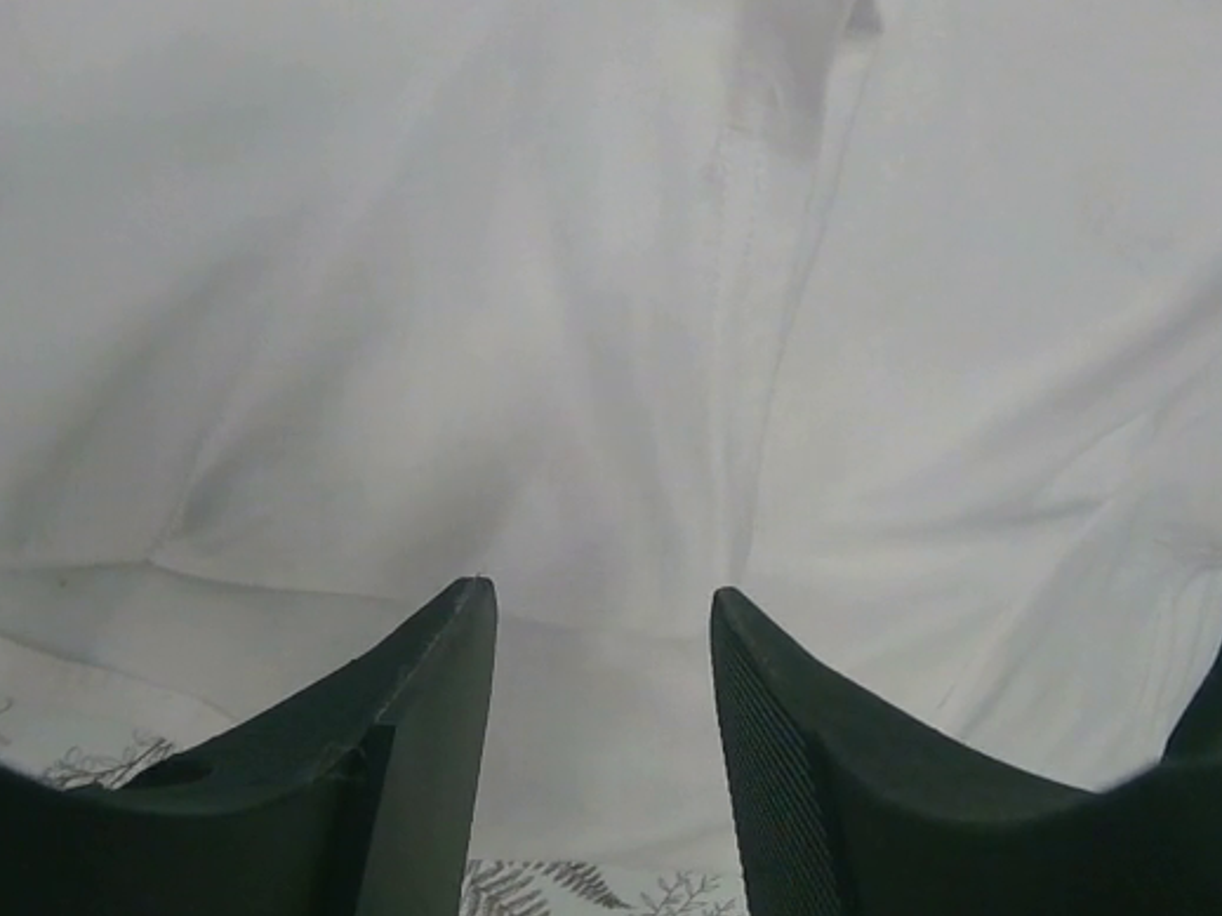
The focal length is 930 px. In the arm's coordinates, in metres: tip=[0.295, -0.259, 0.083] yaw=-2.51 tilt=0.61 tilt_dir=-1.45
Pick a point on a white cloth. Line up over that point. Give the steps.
White cloth: at (347, 264)
Where the gripper would land: (502, 472)
Offset right in the image ≈ -0.030 m
Offset up in the image ≈ 0.047 m
Image right, in the arm's axes = (cos(yaw), sin(yaw)) = (cos(-2.51), sin(-2.51)) = (-0.807, -0.590)
Image up, in the arm's axes = (-sin(yaw), cos(yaw)) = (0.590, -0.807)
Move = offset right * image right + offset up * image up = -0.030 * (-0.807, -0.590) + 0.047 * (0.590, -0.807) = (0.052, -0.020) m
Target = tip + move = (0.295, -0.259) + (0.052, -0.020) = (0.347, -0.279) m
Distance to move = sqrt(0.052^2 + (-0.020)^2) = 0.056 m
Already lined up (within 0.02 m)? 0.056 >= 0.02, so no
